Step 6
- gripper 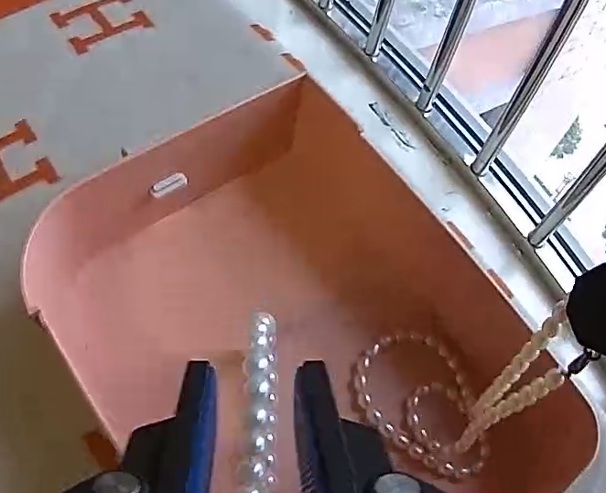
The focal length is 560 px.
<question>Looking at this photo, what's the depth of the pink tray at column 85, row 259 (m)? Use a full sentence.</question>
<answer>From the lens, the pink tray at column 85, row 259 is about 0.202 m away.</answer>
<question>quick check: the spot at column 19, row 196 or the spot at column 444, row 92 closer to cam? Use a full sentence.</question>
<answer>In this photo, of the spot at column 19, row 196 and the spot at column 444, row 92, the one closer to the camera is the spot at column 19, row 196.</answer>
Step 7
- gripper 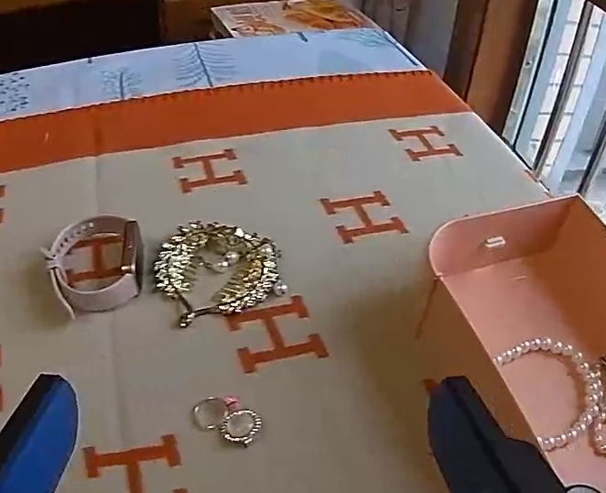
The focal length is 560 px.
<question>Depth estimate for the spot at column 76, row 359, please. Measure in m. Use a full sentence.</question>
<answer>The camera is separated from the spot at column 76, row 359 by 0.278 m.</answer>
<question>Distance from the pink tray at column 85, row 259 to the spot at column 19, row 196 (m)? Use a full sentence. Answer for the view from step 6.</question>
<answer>The distance from the spot at column 19, row 196 to the pink tray at column 85, row 259 is 0.054 m.</answer>
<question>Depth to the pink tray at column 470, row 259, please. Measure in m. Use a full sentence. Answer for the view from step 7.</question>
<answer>Measured from the camera, the pink tray at column 470, row 259 is 0.333 m away.</answer>
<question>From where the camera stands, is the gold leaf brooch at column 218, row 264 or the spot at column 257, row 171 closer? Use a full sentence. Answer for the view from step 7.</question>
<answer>Of the spot at column 257, row 171 and the gold leaf brooch at column 218, row 264, the one nearer the lens is the gold leaf brooch at column 218, row 264.</answer>
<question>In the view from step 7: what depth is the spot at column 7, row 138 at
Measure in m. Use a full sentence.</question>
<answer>The distance between the camera and the spot at column 7, row 138 comes out to 0.416 m.</answer>
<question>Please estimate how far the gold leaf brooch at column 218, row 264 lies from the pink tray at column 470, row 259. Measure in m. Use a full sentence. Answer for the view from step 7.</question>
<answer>The distance from the gold leaf brooch at column 218, row 264 to the pink tray at column 470, row 259 is 0.152 m.</answer>
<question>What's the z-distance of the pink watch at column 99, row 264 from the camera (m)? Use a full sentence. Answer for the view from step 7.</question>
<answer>Measured from the camera, the pink watch at column 99, row 264 is 0.328 m away.</answer>
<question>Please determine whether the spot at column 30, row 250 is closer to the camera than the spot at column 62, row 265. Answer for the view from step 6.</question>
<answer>yes</answer>
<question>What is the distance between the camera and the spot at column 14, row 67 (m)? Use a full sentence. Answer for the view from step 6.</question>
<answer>The distance between the lens and the spot at column 14, row 67 is 0.258 m.</answer>
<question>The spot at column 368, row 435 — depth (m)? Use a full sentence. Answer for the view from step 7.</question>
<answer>The image puts the spot at column 368, row 435 at a depth of 0.263 m.</answer>
